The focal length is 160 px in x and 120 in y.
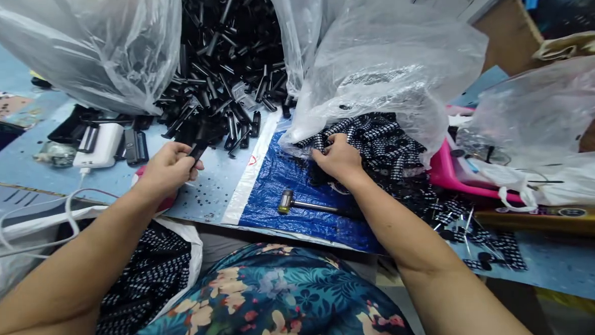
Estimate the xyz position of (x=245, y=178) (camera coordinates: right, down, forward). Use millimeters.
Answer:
(-120, 33, 350)

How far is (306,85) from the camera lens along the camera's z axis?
409mm

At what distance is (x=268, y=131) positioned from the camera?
0.42 m

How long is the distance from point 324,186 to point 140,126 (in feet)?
1.75

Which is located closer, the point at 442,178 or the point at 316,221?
the point at 316,221

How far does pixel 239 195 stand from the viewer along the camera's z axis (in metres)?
0.33

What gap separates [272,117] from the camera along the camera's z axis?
448 mm

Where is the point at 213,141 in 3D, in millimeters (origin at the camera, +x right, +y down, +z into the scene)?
(-217, -90, 384)

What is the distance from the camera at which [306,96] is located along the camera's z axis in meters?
0.39

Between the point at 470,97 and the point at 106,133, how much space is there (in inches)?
46.40

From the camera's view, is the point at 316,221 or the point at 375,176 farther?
the point at 375,176

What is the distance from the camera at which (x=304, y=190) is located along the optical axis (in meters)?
0.37

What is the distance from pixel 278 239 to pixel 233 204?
175 mm

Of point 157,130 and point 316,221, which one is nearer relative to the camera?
point 316,221

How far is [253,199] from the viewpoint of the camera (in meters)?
0.34

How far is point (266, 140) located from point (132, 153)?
0.32 metres

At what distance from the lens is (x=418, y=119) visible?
0.791 feet

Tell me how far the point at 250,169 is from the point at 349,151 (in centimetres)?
21.7

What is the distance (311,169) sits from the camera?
39.9cm

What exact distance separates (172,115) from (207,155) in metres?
0.14

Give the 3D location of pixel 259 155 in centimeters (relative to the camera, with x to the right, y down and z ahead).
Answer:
(-9.5, -4.0, 37.7)
